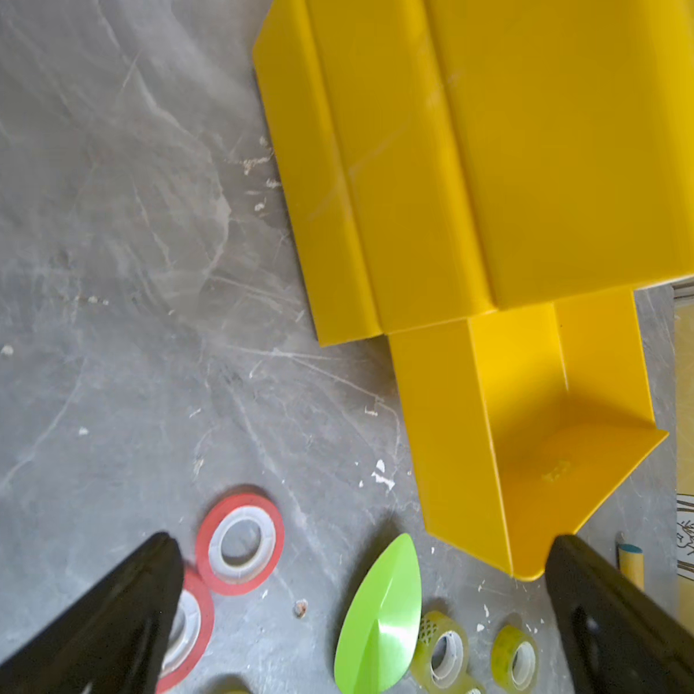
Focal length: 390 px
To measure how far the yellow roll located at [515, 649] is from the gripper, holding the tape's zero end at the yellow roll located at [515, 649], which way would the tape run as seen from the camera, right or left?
Left.
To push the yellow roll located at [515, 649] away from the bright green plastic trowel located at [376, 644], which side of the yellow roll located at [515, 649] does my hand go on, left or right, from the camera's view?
Left.
